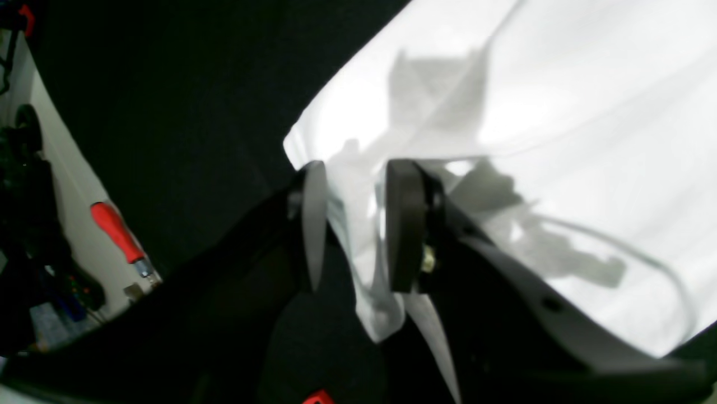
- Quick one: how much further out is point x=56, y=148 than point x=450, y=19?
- Approximately 240 mm.
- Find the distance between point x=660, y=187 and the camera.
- Approximately 114 mm.
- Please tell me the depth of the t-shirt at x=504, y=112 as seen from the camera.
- Approximately 134 mm.
